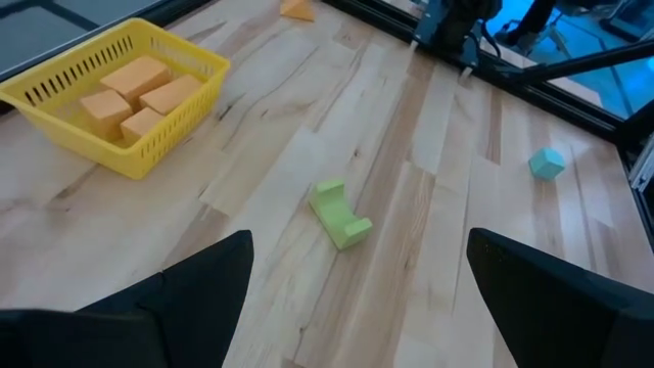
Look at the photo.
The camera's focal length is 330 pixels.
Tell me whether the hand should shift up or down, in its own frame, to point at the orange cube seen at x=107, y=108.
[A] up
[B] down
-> A
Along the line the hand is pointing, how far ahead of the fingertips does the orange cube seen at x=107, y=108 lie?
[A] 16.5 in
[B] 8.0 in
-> B
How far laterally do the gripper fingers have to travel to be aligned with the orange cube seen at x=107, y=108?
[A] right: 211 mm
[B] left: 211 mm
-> B
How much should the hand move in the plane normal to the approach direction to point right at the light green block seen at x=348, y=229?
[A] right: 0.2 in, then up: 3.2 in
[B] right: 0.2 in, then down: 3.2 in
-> B
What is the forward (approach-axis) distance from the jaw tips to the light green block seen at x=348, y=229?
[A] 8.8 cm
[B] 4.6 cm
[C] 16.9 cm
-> C
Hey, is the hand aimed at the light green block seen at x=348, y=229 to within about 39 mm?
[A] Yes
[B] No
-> B
